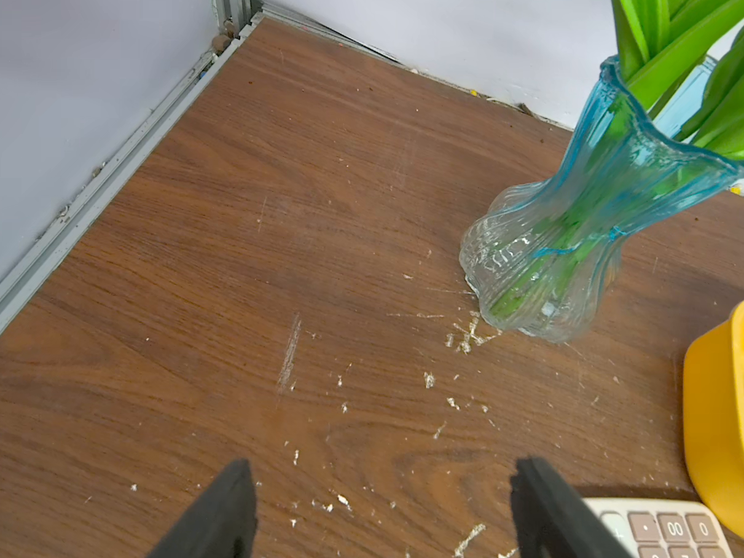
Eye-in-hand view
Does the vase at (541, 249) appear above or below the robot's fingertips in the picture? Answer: above
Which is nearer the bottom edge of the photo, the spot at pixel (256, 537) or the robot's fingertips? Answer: the spot at pixel (256, 537)
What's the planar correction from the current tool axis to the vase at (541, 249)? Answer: right 10.9 cm; down 3.9 cm
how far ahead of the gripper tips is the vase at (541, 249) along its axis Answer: 18.3 cm
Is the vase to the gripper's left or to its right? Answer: right
